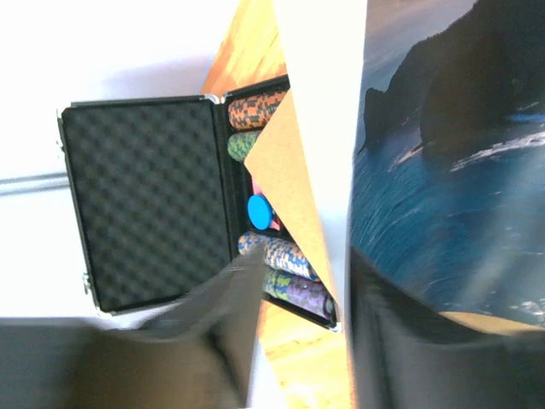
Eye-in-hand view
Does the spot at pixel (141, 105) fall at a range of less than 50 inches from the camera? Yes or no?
Yes
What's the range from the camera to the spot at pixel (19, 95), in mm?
Maybe 525 millimeters.
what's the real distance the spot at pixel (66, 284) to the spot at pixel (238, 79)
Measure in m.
roughly 0.426 meters
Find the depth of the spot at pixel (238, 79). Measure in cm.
Roughly 55.5 centimeters.
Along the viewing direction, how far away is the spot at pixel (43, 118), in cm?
57.8 centimeters from the camera.
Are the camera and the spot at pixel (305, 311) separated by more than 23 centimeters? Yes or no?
Yes
